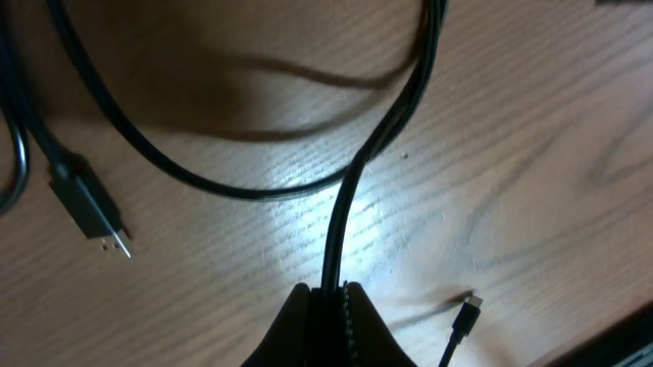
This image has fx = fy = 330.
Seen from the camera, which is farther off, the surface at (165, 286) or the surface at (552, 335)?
The surface at (552, 335)
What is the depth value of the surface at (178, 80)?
Roughly 12.4 cm
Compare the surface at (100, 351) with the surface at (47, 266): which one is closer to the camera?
The surface at (47, 266)
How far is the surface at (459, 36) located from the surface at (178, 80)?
Roughly 11.8 cm
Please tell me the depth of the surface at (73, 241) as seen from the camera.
Roughly 13.8 cm
